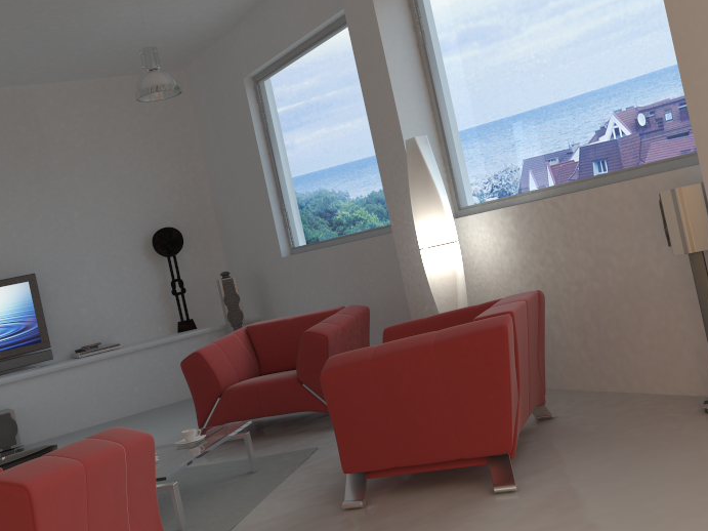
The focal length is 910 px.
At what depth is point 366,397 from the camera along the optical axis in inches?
165

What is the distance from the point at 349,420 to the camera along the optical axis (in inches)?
167

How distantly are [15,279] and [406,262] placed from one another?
170 inches

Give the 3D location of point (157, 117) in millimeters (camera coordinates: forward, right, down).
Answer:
(9988, -2173, -1636)

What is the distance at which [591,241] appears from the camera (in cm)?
529

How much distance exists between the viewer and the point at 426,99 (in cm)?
651

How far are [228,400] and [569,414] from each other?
7.86 feet

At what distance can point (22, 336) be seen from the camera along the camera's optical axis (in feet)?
29.2

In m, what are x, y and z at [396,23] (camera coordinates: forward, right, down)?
(6.44, 0.30, -1.73)

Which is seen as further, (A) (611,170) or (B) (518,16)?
(B) (518,16)

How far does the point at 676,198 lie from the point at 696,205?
10 centimetres

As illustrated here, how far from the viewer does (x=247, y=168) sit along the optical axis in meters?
9.22

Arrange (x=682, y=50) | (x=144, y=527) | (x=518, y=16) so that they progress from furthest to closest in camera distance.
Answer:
(x=518, y=16) → (x=682, y=50) → (x=144, y=527)

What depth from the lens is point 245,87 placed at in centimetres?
889

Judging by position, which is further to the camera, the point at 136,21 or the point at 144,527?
the point at 136,21

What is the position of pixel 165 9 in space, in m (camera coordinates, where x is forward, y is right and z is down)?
(7.78, -1.63, -2.21)

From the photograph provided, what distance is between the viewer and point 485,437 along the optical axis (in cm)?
403

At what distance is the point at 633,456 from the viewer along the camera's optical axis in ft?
13.3

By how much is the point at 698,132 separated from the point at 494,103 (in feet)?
6.20

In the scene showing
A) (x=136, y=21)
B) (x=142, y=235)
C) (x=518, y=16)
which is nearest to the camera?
(x=518, y=16)

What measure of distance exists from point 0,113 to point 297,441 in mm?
5299

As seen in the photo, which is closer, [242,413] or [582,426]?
[582,426]

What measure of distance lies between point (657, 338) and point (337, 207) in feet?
12.0
